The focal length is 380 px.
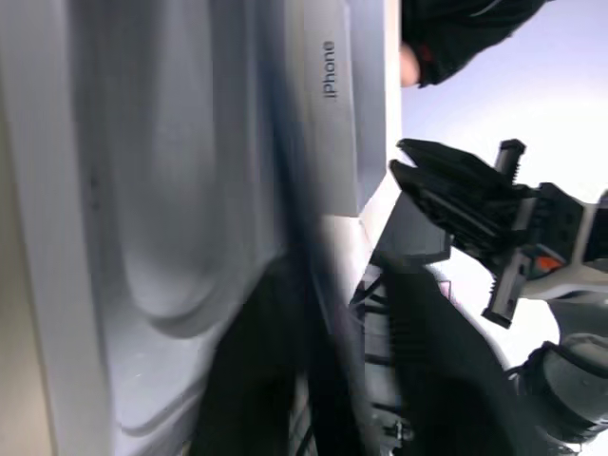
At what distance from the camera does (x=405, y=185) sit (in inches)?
8.03

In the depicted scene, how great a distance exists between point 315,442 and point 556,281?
0.552ft

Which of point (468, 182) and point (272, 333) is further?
point (468, 182)

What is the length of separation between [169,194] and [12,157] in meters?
0.041

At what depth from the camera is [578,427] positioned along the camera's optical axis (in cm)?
26.6

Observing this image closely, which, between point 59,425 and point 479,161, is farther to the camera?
point 479,161

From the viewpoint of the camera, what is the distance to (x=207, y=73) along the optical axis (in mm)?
115

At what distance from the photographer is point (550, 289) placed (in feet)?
0.613

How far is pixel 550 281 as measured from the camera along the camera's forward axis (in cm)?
18.6

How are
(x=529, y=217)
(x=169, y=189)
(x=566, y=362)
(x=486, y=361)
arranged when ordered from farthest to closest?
1. (x=566, y=362)
2. (x=529, y=217)
3. (x=169, y=189)
4. (x=486, y=361)

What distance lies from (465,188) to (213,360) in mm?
171

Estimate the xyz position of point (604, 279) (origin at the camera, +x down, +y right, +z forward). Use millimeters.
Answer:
(24, 140, 172)

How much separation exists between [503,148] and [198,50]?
185 millimetres

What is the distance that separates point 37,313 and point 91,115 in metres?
0.043

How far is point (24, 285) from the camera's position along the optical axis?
2.83 inches

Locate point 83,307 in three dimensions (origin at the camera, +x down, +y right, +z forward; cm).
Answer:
(1.7, -4.7, 7.9)

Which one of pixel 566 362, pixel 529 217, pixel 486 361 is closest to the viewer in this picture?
pixel 486 361

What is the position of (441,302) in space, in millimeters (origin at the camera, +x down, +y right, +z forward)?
(14, 27, 73)

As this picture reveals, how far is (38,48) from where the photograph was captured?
0.219 ft

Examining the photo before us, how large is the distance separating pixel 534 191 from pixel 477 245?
40 mm

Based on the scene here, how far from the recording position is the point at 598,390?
0.850ft

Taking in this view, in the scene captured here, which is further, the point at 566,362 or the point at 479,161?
the point at 566,362

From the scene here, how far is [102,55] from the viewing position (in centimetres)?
8.0
